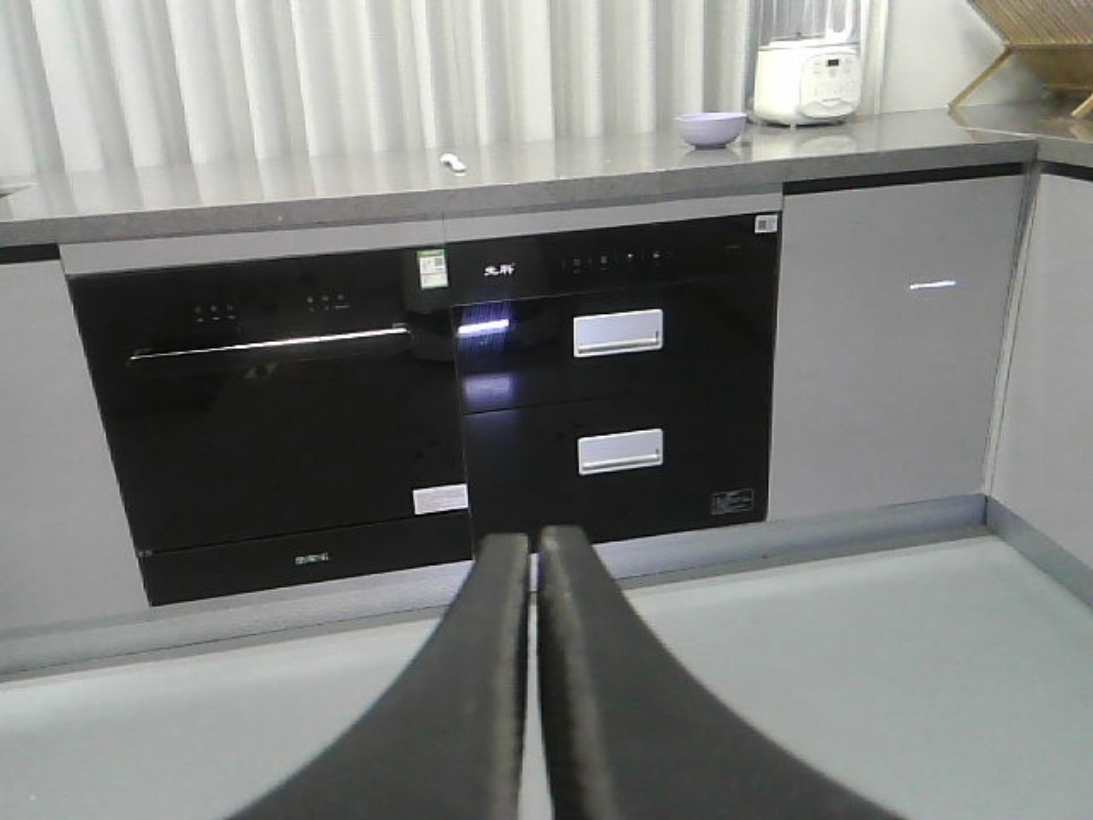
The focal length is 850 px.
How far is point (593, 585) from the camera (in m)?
0.100
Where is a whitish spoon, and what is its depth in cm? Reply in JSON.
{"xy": [453, 163], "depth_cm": 159.3}
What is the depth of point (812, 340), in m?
1.582
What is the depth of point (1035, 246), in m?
1.536
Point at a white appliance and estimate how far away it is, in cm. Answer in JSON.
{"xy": [808, 77], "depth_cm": 181.6}
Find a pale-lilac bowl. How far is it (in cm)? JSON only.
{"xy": [711, 128], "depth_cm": 158.3}
